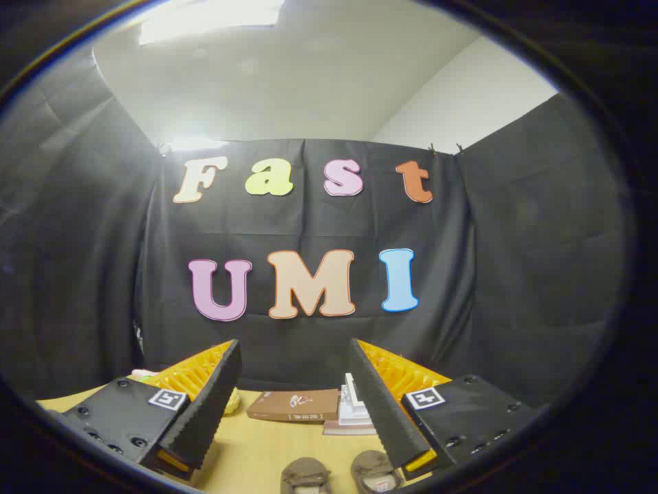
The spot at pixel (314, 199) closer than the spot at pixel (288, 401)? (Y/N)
N

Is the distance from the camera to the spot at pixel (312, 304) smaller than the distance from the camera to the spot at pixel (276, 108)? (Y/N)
Y

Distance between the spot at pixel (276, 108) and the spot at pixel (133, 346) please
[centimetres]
about 235.2 cm

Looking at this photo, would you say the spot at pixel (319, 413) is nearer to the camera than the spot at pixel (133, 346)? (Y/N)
Y

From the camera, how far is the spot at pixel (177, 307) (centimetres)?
about 82.3 cm

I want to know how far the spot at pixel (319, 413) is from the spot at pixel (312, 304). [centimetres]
about 50.0 cm

